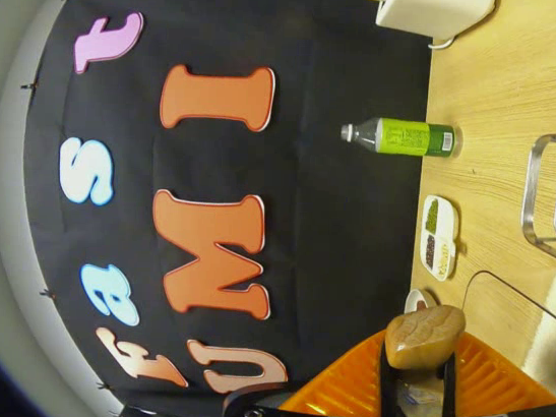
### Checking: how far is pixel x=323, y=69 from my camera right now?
~70.0 centimeters

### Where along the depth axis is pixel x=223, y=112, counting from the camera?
~75.2 centimeters

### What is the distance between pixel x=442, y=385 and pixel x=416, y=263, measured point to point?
~72.2 centimeters

